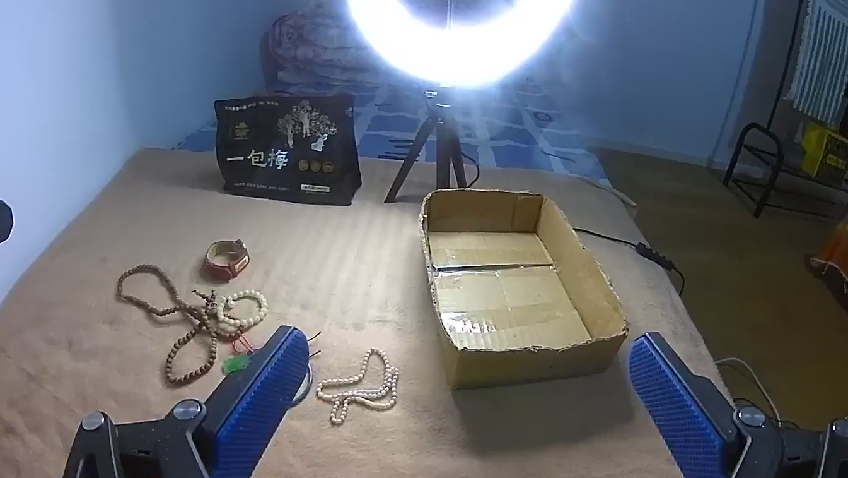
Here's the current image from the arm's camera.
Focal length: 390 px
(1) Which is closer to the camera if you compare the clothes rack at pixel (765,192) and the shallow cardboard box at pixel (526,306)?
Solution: shallow cardboard box
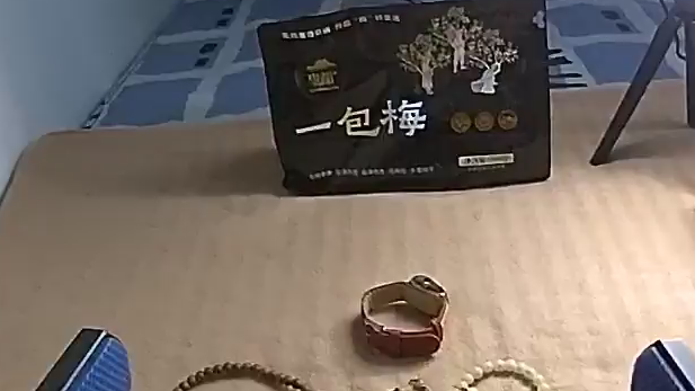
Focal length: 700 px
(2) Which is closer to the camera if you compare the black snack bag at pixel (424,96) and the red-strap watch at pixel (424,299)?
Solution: red-strap watch
